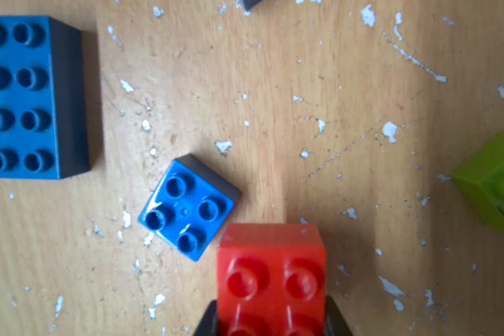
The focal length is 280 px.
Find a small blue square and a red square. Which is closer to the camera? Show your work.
Small blue square: pixel (189, 206), depth ≈ 11.6 cm
Red square: pixel (271, 257), depth ≈ 7.6 cm
Depths: 7.6 < 11.6
Closer: red square
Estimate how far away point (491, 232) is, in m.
0.131
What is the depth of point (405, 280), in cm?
13.5
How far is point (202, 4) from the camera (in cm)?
12.3
